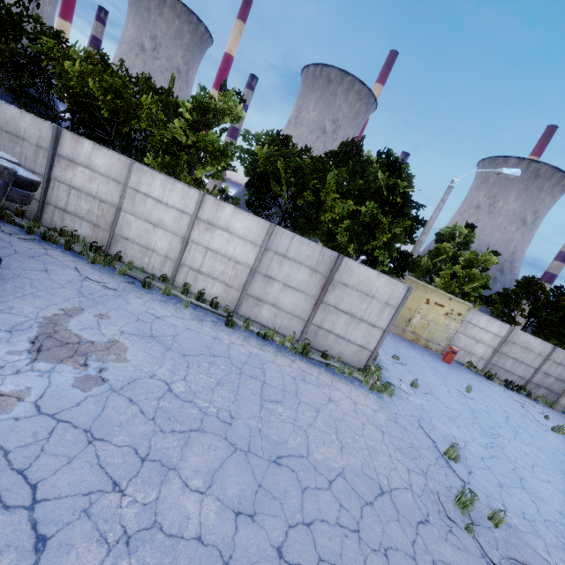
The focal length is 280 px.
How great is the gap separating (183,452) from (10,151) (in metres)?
12.7

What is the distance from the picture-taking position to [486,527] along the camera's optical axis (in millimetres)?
6062

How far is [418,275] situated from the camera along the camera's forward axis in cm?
3269

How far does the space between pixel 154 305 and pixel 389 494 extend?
25.7ft

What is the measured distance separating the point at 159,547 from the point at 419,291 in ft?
61.6

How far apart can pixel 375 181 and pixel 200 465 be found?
1233cm

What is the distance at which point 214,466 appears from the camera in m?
4.72

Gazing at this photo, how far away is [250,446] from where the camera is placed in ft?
17.8

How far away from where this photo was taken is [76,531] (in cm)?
325

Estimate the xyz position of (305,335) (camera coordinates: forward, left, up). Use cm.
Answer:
(1035, -86, -196)

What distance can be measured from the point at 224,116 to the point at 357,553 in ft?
42.3

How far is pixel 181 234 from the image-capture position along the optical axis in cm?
1054

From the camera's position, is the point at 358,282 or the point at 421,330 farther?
the point at 421,330

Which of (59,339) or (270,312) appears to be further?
(270,312)

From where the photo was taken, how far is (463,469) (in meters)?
7.69

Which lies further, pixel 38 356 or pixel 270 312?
pixel 270 312

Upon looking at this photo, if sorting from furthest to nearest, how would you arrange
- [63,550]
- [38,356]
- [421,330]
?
[421,330]
[38,356]
[63,550]

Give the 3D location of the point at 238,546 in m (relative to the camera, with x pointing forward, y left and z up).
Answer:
(3.80, 0.59, -3.54)

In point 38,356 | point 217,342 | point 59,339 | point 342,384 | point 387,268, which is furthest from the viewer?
point 387,268

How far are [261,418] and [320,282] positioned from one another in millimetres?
5652

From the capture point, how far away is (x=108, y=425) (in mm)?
4602

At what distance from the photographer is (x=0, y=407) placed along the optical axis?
4.15 metres

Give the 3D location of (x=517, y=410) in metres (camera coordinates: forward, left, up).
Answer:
(14.87, -12.38, -6.76)
